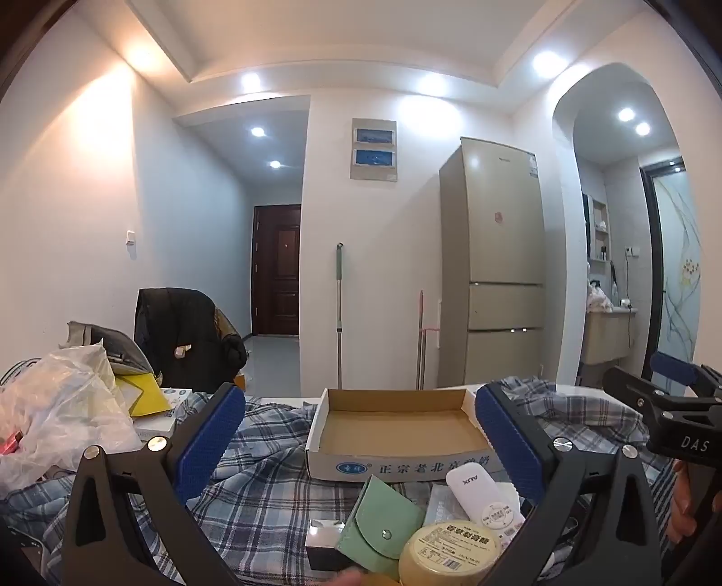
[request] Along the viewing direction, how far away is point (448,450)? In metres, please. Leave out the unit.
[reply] 0.32
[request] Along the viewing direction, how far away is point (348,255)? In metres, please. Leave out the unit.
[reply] 1.78
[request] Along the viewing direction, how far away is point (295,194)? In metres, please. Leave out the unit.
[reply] 4.25
